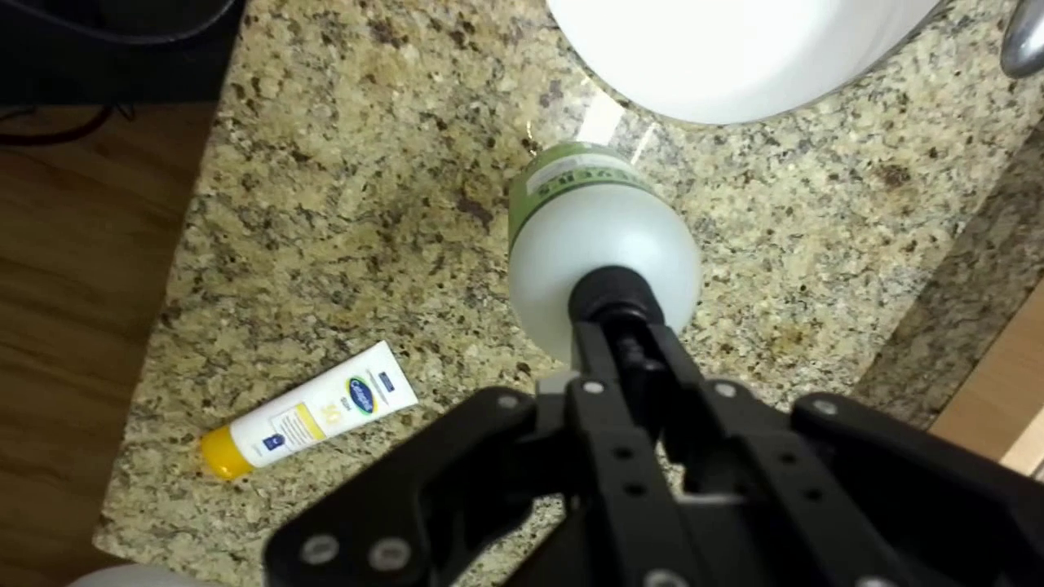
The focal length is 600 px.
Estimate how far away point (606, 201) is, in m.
0.195
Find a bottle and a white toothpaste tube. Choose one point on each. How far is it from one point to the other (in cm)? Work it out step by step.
Bottle: at (589, 218), depth ≈ 19.3 cm
White toothpaste tube: at (360, 390), depth ≈ 47.6 cm
Gap across the image ≈ 18.0 cm
Depth gap = 47.6 − 19.3 = 28.3 cm
Total distance = √(gap across the image² + depth gap²) = √(18.0² + 28.3²) = 33.5 cm
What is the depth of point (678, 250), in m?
0.198
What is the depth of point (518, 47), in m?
0.410
